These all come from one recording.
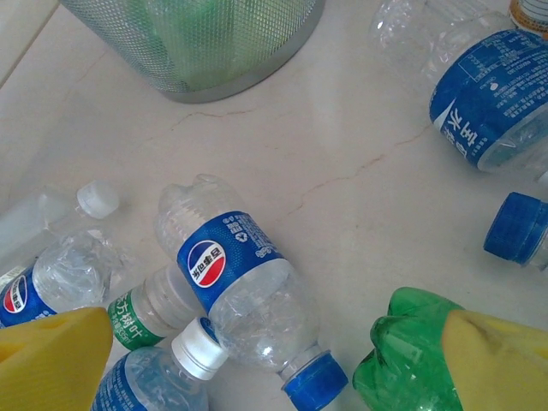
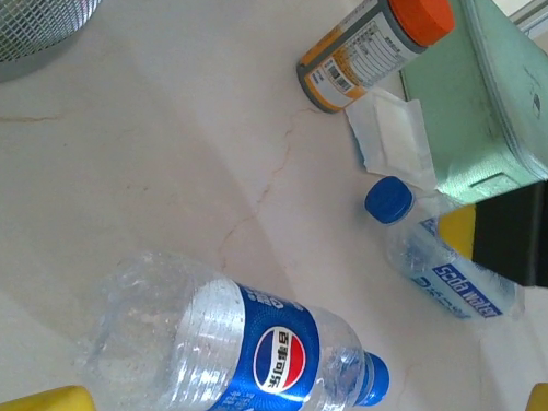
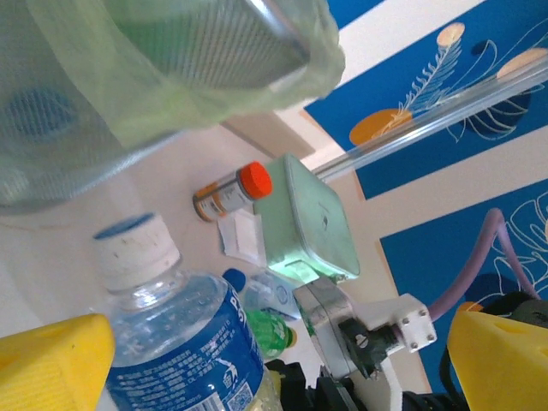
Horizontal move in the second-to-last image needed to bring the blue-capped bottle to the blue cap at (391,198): right.
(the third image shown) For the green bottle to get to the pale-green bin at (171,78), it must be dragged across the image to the left.
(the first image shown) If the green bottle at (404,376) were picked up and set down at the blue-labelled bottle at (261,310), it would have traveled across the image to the left.
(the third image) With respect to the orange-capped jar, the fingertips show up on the right side of the frame.
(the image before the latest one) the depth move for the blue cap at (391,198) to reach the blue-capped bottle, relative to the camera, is closer
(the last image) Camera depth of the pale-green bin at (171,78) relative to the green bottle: closer.
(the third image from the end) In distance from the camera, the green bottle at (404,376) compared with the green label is closer.
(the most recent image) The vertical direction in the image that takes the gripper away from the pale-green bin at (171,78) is down.
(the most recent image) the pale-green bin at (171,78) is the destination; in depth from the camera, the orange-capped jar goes closer
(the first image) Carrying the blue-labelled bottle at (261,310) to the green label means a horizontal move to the left in the frame.
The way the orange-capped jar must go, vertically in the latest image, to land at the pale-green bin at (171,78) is up.
